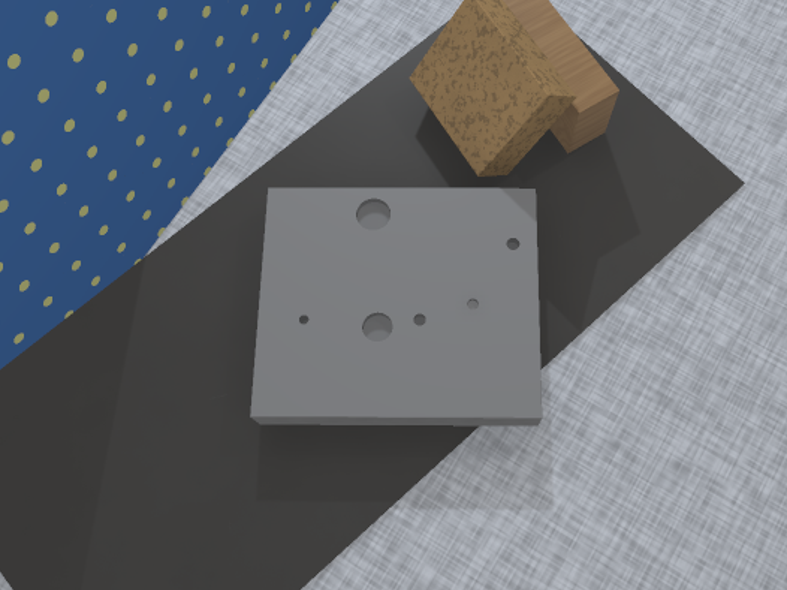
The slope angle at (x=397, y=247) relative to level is 0 degrees.
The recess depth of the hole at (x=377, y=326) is 0.6 centimetres.
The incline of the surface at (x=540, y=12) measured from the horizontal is 0 degrees.
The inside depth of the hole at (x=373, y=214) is 0.5 centimetres.
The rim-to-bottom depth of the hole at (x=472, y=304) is 0.3 centimetres.
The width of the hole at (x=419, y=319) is 0.8 centimetres.
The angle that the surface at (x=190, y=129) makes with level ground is 90 degrees.
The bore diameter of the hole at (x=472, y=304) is 0.8 centimetres.
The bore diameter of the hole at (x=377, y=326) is 2.0 centimetres.
